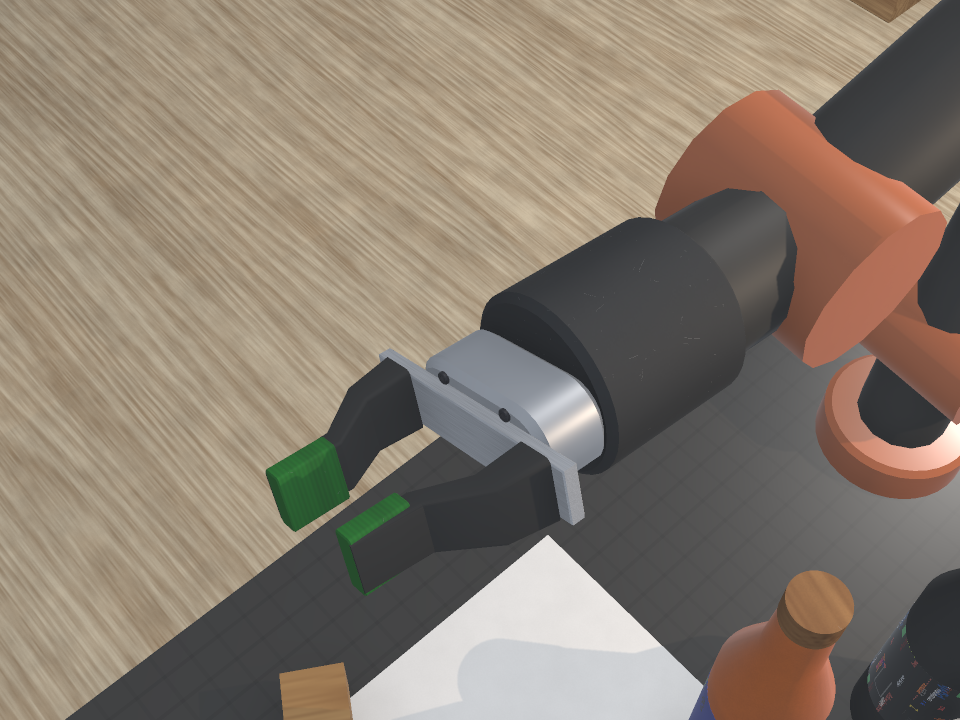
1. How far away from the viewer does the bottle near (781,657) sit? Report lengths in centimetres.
Roughly 54.7 cm.
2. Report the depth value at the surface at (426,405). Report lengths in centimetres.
Roughly 43.2 cm.
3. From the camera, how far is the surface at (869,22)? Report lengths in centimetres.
Roughly 215.1 cm.
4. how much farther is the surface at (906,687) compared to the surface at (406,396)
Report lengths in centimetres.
Roughly 21.9 cm.
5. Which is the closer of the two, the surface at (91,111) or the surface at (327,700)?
The surface at (327,700).
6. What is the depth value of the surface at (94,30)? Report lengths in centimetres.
Roughly 211.7 cm.
